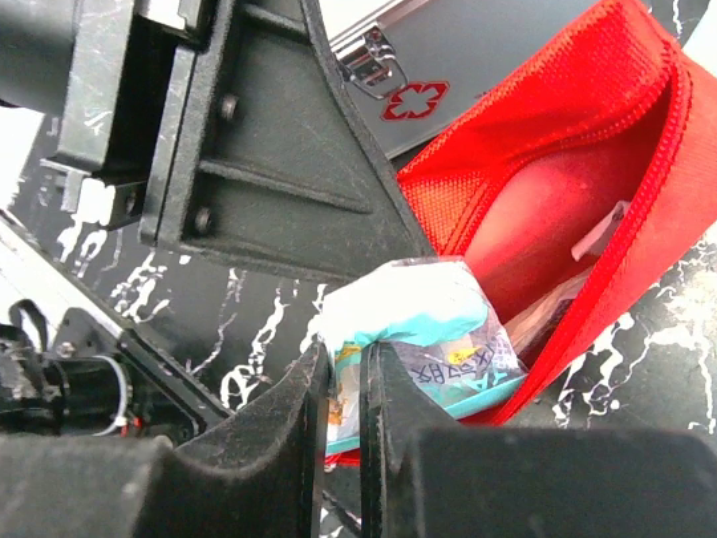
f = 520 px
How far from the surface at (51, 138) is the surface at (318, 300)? 37.8 centimetres.
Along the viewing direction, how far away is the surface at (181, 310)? 42.2 centimetres.
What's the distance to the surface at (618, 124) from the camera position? 12.5 centimetres.
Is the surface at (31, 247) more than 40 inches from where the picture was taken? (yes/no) No.
